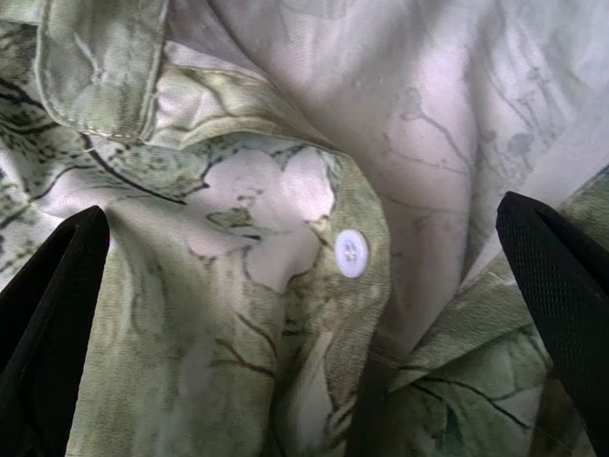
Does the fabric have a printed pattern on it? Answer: Yes
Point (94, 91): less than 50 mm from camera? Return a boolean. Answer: False
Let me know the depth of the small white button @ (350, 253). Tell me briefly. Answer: The small white button @ (350, 253) sits about 125 mm away.
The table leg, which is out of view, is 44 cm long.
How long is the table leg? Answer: 44 cm
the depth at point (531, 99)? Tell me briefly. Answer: It's roughly 178 mm from the lens.
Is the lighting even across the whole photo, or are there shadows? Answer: There are shadows in places
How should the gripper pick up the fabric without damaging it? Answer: Pinch a fold gently, without yanking
